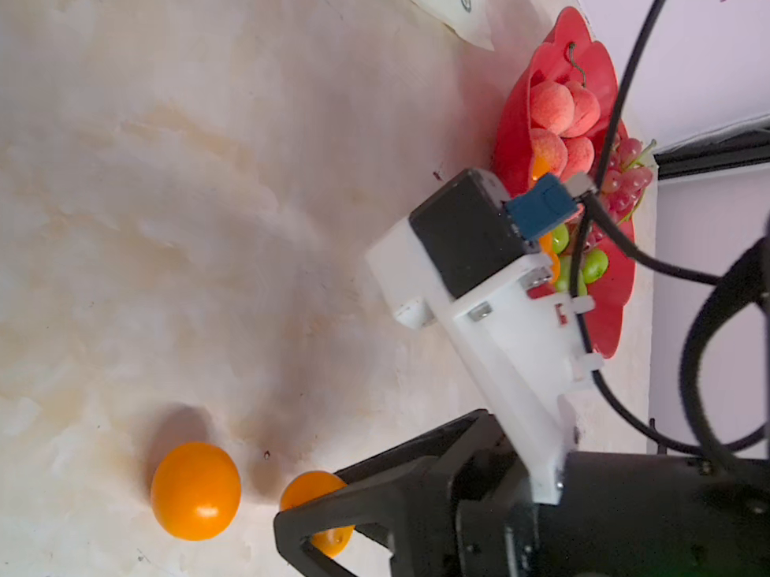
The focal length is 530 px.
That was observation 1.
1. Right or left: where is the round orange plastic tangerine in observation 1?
left
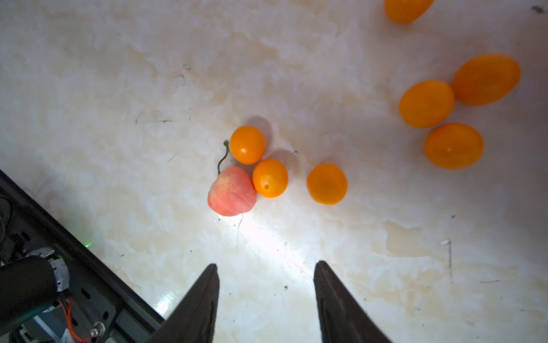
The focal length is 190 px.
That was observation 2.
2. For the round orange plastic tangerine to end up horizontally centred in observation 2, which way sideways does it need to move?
left
